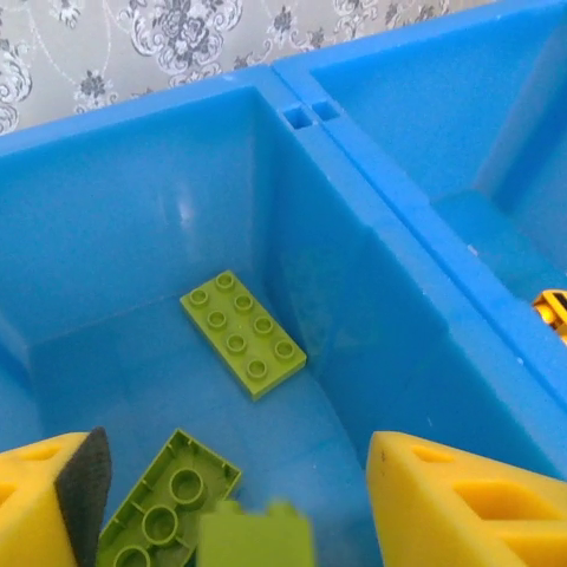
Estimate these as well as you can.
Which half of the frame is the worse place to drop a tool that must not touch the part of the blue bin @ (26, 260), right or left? left
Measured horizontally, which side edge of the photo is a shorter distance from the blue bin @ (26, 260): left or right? left
